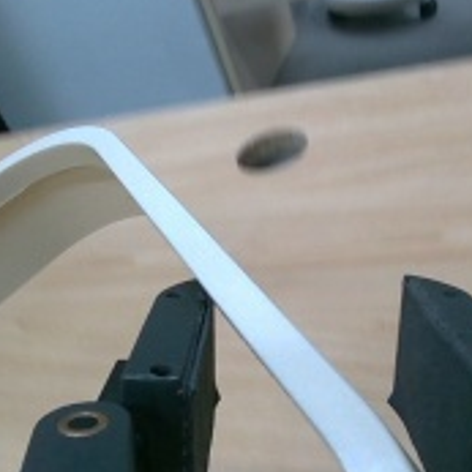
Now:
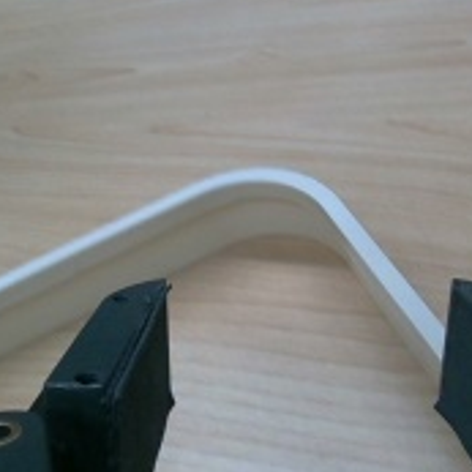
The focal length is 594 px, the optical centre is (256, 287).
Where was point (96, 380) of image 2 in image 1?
on the gripper
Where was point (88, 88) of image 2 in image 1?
[89, 279]
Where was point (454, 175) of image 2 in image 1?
hidden
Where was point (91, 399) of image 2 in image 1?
on the gripper
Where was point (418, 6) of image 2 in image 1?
[395, 196]
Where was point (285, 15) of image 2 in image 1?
[272, 202]
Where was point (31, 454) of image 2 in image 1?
on the gripper
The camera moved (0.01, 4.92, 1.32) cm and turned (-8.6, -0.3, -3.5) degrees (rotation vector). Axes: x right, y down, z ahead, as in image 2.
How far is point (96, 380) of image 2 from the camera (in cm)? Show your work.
Match in image 1: it moves with the camera, so can't triangulate
Estimated depth ≈ 7.3 cm
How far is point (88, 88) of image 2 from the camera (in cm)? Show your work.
Match in image 1: (89, 279)
Lens distortion: small
Without the rotation = (89, 279) rotated by (8.6, 0.3, 3.5) degrees = (93, 179)
Parallax in y = 179 - 88 = 91 px
Pixels from centre = 179 - 287 = -108 px
Depth = (focal length × move down - pixels from centre × move ahead) / parallax = (594 × 4.92 - (-108) × 1.32) / 91 = (2922.48 - (-142.56)) / 91 = 3065.04 / 91 = 33.7 cm
